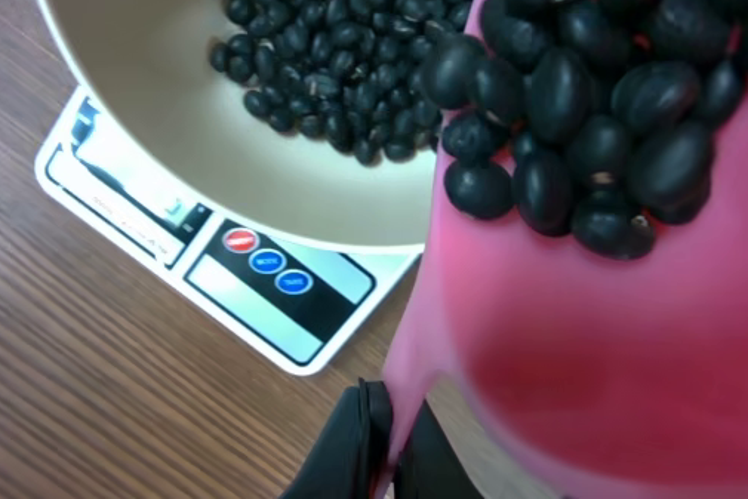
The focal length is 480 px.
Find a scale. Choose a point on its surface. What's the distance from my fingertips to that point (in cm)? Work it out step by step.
Where the fingertips would meet: pixel (383, 408), depth ≈ 9.5 cm
Scale: pixel (292, 293), depth ≈ 20.9 cm
Forward = object depth - fingertip depth = 20.9 - 9.5 = 11.4 cm
Right of the fingertips ≈ -4.0 cm
Down from the fingertips ≈ -0.8 cm
Total distance = √(forward² + right² + down²) = √(11.4² + (-4.0)² + (-0.8)²) = 12.1 cm
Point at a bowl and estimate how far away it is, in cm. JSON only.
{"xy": [138, 22], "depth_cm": 14.0}
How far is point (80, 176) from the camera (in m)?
0.201
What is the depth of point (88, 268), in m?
0.225
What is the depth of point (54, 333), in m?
0.230
